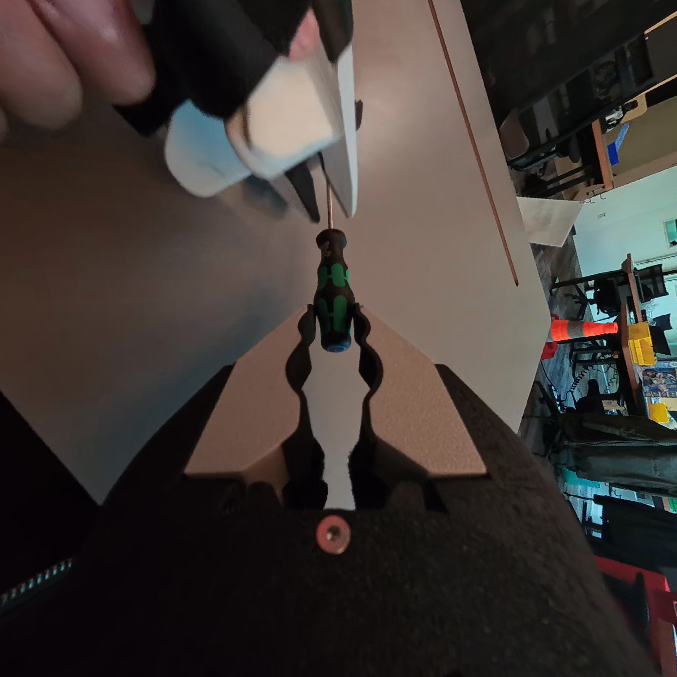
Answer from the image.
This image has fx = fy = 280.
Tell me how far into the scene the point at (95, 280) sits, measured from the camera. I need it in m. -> 0.120
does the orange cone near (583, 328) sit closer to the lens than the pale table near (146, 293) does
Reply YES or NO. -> NO
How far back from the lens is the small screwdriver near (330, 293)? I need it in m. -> 0.139
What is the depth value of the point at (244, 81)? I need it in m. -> 0.078
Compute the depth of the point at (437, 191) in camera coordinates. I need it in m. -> 0.347
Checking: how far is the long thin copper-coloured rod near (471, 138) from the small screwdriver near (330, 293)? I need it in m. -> 0.488
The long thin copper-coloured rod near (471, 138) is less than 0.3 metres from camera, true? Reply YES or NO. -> NO
